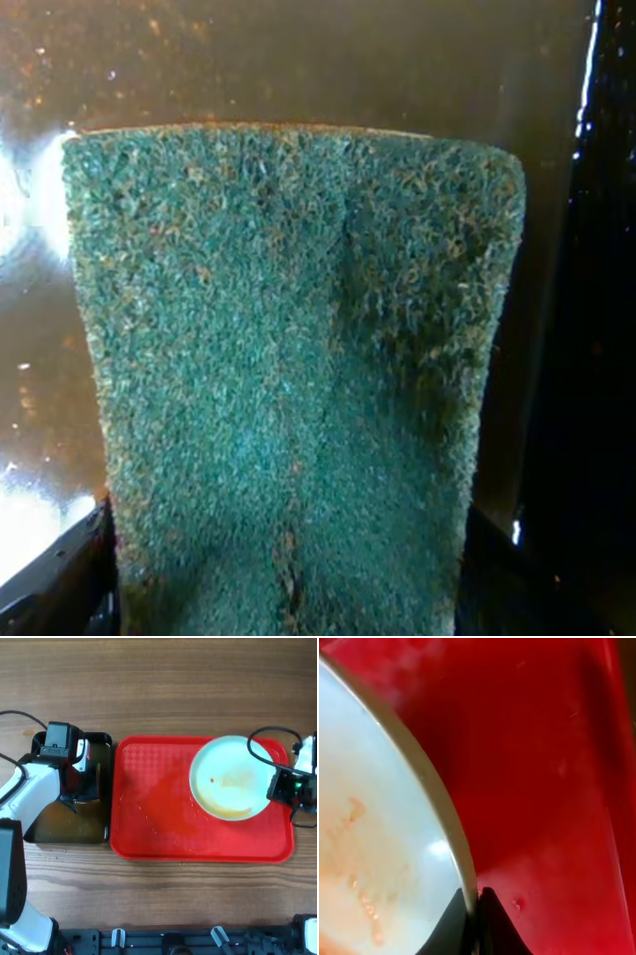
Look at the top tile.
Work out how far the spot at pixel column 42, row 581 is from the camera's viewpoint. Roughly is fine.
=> 0.06 meters
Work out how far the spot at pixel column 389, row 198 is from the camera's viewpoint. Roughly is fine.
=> 0.06 meters
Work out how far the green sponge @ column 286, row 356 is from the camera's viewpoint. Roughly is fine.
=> 0.07 meters
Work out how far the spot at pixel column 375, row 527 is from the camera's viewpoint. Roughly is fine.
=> 0.07 meters
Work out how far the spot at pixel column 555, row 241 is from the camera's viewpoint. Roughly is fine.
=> 0.10 meters
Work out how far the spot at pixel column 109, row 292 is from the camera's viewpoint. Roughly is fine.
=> 0.06 meters
